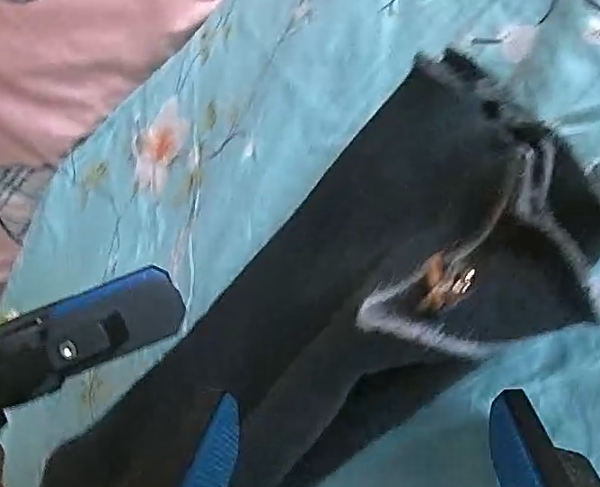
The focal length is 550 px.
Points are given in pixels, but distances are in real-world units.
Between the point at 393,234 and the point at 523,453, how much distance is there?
0.088 metres

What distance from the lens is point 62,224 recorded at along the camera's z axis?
0.640 meters

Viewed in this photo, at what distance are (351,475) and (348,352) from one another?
52mm

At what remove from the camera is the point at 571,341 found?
11.8cm

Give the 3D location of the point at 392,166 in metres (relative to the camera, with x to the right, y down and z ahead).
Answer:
(0.029, -0.024, 0.171)

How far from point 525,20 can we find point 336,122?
107mm

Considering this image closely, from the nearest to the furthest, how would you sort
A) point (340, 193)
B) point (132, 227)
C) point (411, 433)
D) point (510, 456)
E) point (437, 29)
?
point (510, 456)
point (411, 433)
point (340, 193)
point (437, 29)
point (132, 227)

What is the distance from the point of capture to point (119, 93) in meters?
0.596

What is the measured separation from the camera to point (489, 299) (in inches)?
4.26

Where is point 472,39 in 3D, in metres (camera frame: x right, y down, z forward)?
(0.065, -0.079, 0.196)

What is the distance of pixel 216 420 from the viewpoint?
102mm

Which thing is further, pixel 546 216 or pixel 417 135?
pixel 417 135

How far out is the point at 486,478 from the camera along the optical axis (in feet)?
0.390

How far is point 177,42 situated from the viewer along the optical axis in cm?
54.9

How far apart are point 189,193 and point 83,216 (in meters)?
0.247

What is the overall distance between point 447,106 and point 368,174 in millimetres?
36

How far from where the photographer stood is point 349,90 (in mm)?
257

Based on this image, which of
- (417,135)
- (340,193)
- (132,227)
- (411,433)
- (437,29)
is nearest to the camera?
(411,433)

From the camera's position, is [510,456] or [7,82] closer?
[510,456]

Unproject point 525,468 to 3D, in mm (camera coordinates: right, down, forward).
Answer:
(38, 39, 83)

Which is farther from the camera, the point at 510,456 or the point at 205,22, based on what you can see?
the point at 205,22

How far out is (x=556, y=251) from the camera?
0.339 feet

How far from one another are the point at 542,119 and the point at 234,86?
11.28 inches
